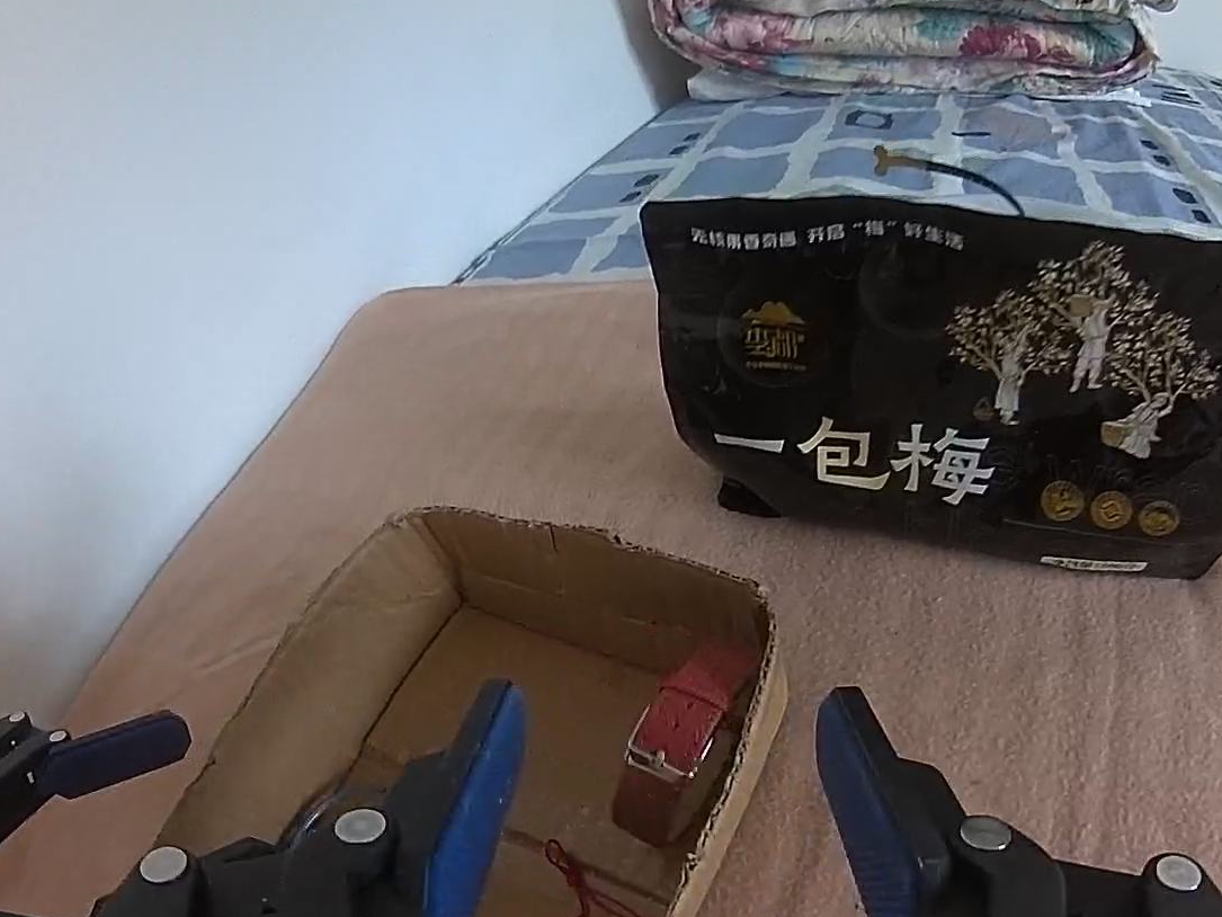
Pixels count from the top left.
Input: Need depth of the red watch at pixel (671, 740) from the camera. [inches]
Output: roughly 7.0 inches
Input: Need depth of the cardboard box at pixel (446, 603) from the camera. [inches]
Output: roughly 11.8 inches
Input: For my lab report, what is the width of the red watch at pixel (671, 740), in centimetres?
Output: roughly 2.1 centimetres
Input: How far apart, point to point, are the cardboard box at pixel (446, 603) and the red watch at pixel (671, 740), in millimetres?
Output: roughly 157 millimetres
